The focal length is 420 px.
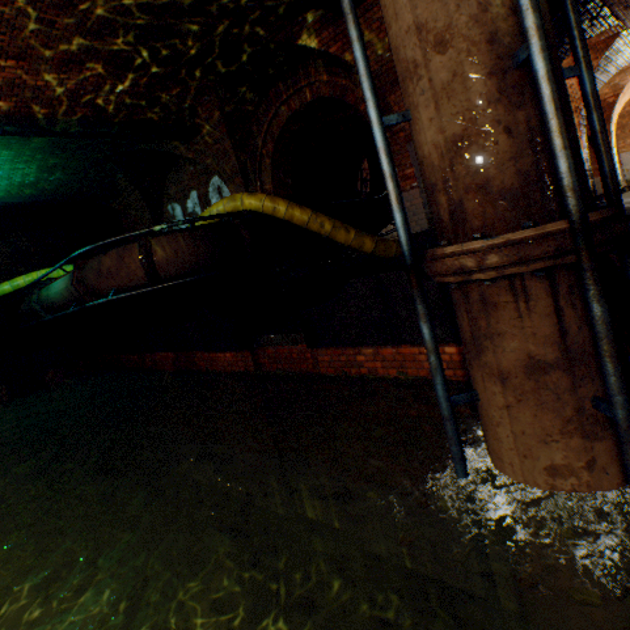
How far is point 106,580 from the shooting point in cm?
968

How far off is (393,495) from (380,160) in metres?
5.40

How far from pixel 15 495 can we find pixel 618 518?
15.3 m

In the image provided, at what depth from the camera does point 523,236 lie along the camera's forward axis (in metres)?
2.60

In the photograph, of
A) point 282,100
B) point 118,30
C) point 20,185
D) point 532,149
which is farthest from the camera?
point 20,185

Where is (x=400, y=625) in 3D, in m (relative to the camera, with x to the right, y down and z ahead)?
(1.18, 4.38, 6.49)

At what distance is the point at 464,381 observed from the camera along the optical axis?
544cm

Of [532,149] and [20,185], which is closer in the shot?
[532,149]

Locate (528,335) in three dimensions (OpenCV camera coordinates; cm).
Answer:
(136, 12, 283)

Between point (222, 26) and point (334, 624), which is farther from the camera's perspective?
point (334, 624)

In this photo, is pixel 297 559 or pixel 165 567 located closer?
pixel 297 559

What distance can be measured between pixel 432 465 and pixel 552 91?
2824 millimetres

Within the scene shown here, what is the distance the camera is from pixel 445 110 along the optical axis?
2731 millimetres

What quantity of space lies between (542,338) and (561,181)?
978 mm

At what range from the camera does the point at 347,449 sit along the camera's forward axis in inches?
283

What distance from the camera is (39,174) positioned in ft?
33.8

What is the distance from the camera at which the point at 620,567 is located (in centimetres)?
297

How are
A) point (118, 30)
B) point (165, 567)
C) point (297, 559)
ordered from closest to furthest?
point (118, 30) → point (297, 559) → point (165, 567)

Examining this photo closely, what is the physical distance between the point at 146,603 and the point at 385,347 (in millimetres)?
7412

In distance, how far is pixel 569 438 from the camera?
9.44 ft

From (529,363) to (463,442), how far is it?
1.34 metres

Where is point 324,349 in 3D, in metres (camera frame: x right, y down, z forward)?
(0.13, 0.52, 6.94)

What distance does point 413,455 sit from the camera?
248 inches
